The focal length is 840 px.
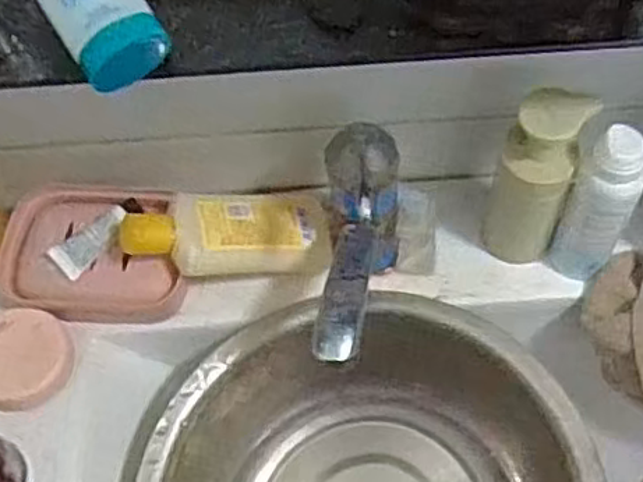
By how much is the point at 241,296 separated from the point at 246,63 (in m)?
0.254

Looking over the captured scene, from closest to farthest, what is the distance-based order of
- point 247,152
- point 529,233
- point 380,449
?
point 529,233 → point 380,449 → point 247,152

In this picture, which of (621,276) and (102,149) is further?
(102,149)

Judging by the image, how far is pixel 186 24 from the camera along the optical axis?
17.23 inches

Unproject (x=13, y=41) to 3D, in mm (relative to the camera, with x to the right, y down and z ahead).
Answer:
(-158, -103, 436)

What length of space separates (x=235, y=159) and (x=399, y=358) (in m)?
0.230

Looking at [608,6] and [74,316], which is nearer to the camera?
[608,6]

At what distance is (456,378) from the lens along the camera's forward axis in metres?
0.667

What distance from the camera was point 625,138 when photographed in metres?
0.502

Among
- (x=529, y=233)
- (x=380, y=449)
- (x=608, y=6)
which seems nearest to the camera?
(x=608, y=6)

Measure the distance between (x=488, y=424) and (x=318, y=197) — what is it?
0.223 meters

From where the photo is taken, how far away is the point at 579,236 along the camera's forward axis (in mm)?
574

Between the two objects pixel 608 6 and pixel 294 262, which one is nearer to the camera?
pixel 608 6

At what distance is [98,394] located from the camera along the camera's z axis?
62.7 centimetres

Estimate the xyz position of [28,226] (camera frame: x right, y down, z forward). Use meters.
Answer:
(-0.216, -0.011, 0.627)

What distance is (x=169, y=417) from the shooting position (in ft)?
1.932

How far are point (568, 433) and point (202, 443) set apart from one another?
25.8 centimetres

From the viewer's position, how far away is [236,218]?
1.950 feet

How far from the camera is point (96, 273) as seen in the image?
0.608 meters

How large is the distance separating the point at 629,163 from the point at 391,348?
10.09 inches

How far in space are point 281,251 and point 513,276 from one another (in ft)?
0.588

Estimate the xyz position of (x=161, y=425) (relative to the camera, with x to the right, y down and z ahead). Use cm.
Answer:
(-11.1, 12.8, 58.5)

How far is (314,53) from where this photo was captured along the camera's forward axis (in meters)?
0.430
